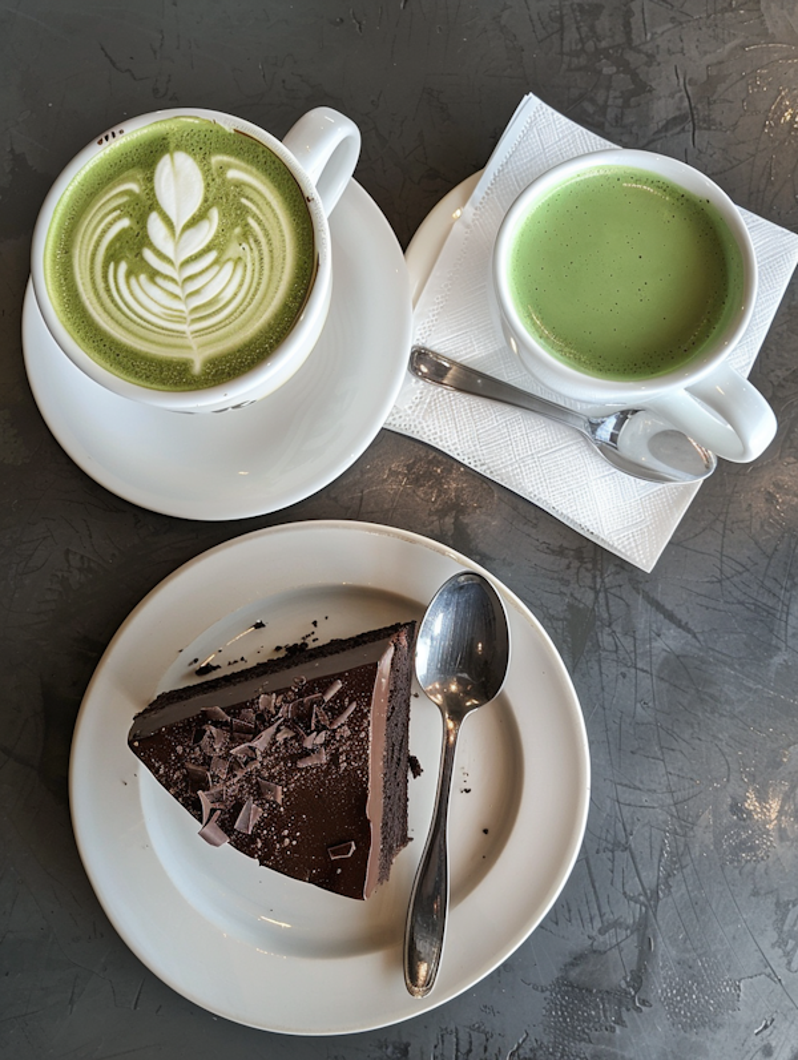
Am I right that the white mug @ column 321, row 189 is wider than 2.6 inches? Answer yes or no.
=> yes
i wonder if the chocolate cake slice @ column 295, row 758 is wider than 4.4 inches
Answer yes or no.
=> no
What would the metal teaspoon @ column 456, row 690 measure tip to tip? (Unit: inches) Reply in plain English.
=> I'd guess 6.2 inches.
